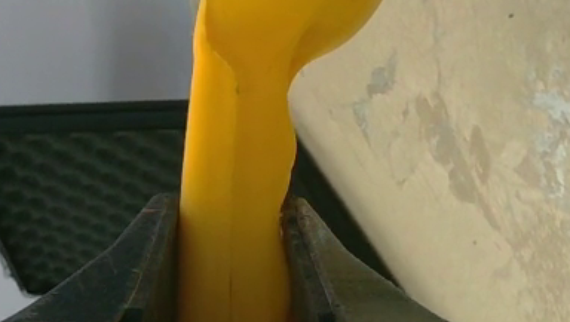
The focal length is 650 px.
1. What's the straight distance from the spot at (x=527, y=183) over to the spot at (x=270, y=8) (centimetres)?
Roughly 18.6 centimetres.
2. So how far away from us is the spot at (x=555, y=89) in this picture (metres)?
Roughly 0.253 metres.
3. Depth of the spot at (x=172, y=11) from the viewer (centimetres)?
Roughly 61.4 centimetres.
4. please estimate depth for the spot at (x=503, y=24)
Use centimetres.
Roughly 26.4 centimetres.
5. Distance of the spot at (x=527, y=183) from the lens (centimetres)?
Roughly 28.5 centimetres.
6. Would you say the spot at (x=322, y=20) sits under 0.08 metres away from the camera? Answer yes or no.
No.
